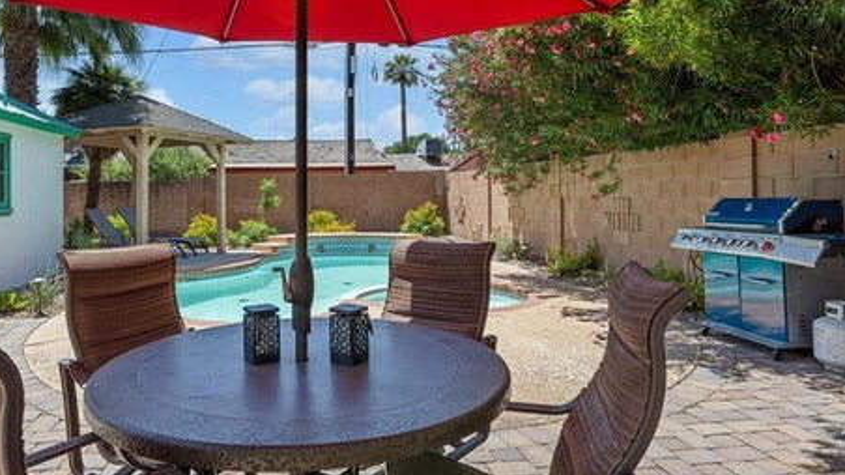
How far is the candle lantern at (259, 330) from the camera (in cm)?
207.2
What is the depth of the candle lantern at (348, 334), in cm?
206.1
